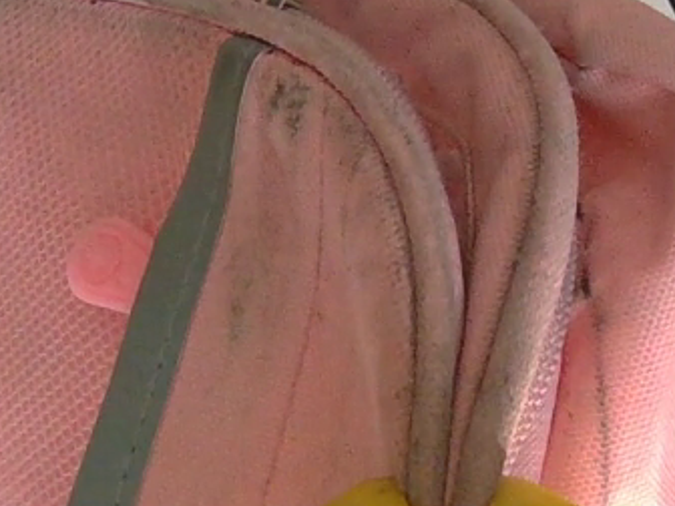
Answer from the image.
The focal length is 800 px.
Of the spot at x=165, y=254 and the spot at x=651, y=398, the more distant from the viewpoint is the spot at x=165, y=254.
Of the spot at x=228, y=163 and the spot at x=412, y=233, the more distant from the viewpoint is the spot at x=228, y=163.
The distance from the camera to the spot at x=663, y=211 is 102mm.
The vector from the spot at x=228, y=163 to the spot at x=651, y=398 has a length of 66mm.
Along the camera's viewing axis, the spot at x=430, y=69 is 114mm out.
